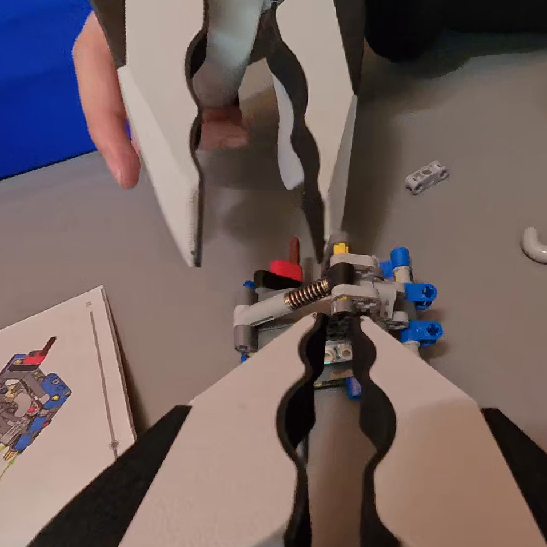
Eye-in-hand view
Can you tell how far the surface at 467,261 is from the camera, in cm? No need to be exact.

Estimated at 21 cm.

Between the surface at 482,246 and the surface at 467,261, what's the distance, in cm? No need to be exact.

My estimate is 1 cm.

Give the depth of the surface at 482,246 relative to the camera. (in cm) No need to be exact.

Approximately 22 cm.

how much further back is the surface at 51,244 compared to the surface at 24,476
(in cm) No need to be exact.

Around 11 cm, I think.

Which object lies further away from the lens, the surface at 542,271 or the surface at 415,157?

The surface at 415,157 is further away.

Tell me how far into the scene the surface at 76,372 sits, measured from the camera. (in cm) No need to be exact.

22 cm from the camera.

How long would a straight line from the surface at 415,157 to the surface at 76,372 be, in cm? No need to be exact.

21 cm or so.

